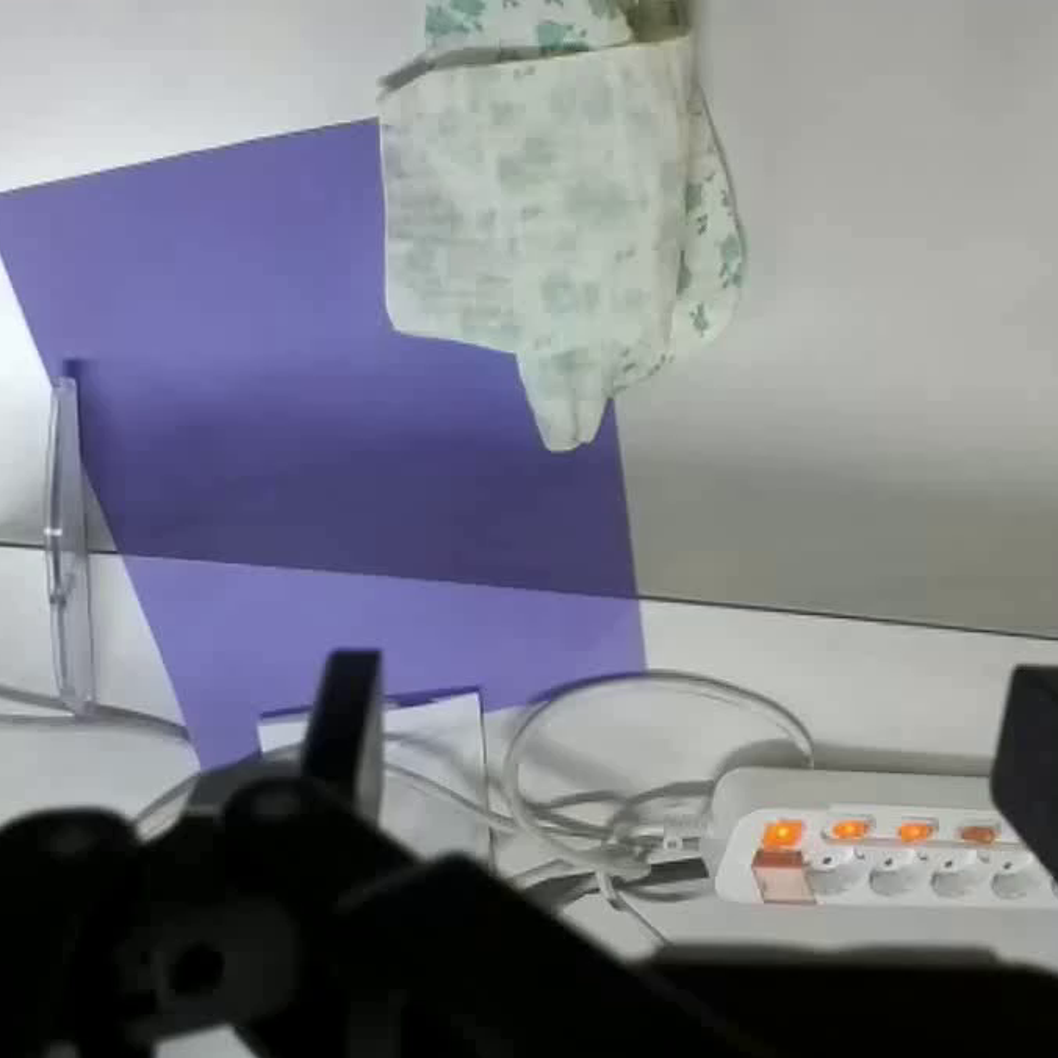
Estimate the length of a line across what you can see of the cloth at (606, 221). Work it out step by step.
Physical size ≈ 15.8 cm
Edges: (387, 229), (736, 217)
Size in pixels = √((736 - 387)² + (229 - 217)²) = 349 px
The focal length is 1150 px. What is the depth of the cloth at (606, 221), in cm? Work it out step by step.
Distance = focal length × physical size / size in pixels = 1150 × 15.8 / 349 = 52.1 cm
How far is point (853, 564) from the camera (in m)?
0.635
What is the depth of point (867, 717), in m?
0.693
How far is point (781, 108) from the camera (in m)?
0.502
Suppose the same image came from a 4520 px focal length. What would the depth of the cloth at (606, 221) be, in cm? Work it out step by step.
Distance = focal length × physical size / size in pixels = 4520 × 15.8 / 349 = 204.6 cm
